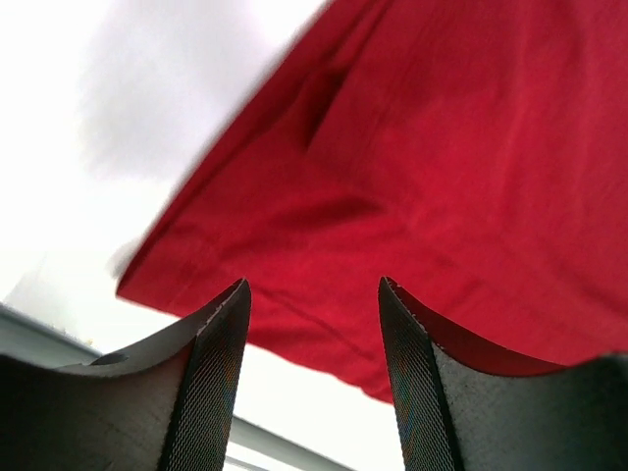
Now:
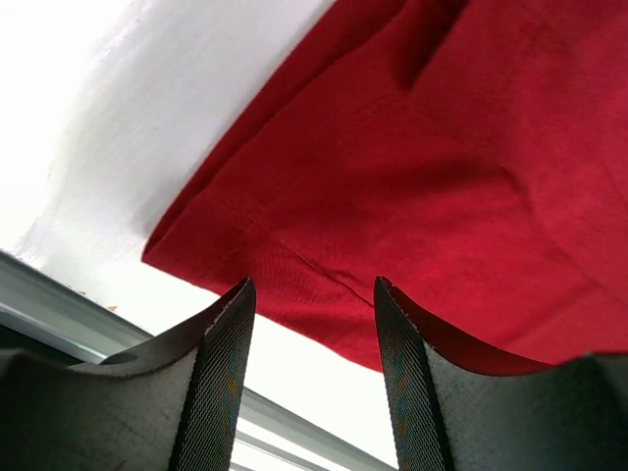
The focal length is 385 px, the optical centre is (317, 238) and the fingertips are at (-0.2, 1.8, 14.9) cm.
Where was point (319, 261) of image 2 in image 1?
[259, 283]
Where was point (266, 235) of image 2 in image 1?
[215, 266]
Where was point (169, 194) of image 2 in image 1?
[133, 247]
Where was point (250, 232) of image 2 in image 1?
[203, 264]
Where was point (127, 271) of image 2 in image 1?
[101, 307]
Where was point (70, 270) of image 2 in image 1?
[53, 311]
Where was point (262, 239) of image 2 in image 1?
[212, 270]
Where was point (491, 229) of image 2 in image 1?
[386, 247]
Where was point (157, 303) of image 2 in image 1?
[127, 333]
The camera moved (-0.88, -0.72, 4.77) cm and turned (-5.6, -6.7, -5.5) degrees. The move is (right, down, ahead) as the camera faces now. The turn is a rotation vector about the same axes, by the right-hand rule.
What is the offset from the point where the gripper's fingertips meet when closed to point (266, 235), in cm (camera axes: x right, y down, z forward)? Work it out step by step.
In image 1: (215, 266)
Lens distortion: small
With the camera's turn undone = (215, 266) rotated by (5.6, 6.7, 5.5) degrees = (262, 221)
Disparity in y = 221 − 235 = -14 px
Pixels from centre = 221 − 238 = -17 px
Depth = (focal length × move down − pixels from centre × move ahead) ÷ disparity = (385 × (-0.72) − (-17) × 4.77) ÷ (-14) = (-277.2 − (-81.09)) ÷ (-14) = -196.11 ÷ (-14) = 14.0 cm
Right of the camera = (x − centre x) × depth ÷ focal length = (266 − 317) × 14.0 ÷ 385 = -1.9 cm
Down from the camera = (y − centre y) × depth ÷ focal length = (235 − 238) × 14.0 ÷ 385 = -0.1 cm
Offset = (right, down, depth) − fingertips = (-1.9, -0.1, 14.0) − (-0.2, 1.8, 14.9) = (-1.7, -1.9, -0.9) cm
Between the fingers? no
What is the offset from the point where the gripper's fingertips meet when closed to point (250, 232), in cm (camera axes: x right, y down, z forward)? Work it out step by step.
In image 1: (203, 264)
Lens distortion: small, but there's too little parallax to triangulate reliably
Estimated depth ≈ 14.7 cm
Right of the camera = (x − centre x) × depth ÷ focal length = (250 − 317) × 14.7 ÷ 385 = -2.6 cm
Down from the camera = (y − centre y) × depth ÷ focal length = (232 − 238) × 14.7 ÷ 385 = -0.2 cm
Offset = (right, down, depth) − fingertips = (-2.6, -0.2, 14.7) − (-0.2, 1.8, 14.9) = (-2.4, -2.0, -0.2) cm
Between the fingers? maybe
